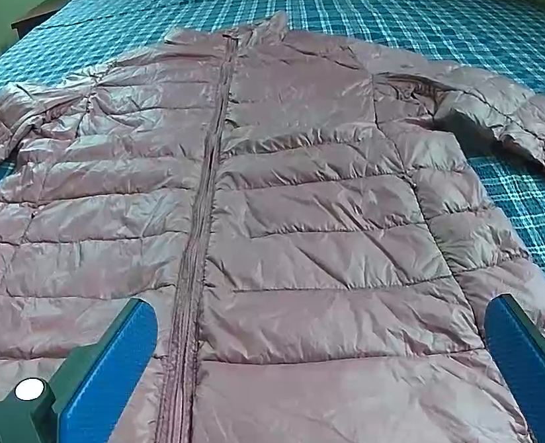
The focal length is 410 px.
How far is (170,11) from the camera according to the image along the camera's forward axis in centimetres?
82.7

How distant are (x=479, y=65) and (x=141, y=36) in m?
0.620

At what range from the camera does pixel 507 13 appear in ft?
2.391

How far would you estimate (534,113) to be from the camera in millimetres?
390

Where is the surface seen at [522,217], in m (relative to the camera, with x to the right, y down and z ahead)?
(0.222, 0.000, 0.317)

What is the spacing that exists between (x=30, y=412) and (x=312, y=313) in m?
0.183

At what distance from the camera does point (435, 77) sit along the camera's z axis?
433 millimetres

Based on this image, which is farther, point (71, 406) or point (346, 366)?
point (346, 366)

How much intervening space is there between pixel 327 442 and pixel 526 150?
0.341m

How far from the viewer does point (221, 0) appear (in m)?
0.852

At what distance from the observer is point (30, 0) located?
1.617 meters

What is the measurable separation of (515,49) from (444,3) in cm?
26.7

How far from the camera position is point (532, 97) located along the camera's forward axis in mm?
415

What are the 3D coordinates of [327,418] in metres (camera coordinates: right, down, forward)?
(0.024, 0.098, 0.184)

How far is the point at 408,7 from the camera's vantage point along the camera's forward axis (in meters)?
0.733

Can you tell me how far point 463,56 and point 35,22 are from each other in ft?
5.780

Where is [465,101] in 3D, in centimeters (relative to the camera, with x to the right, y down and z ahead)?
(20.2, -12.5, 38.2)

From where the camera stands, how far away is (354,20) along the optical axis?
2.244 ft

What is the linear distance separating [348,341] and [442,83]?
1.093ft
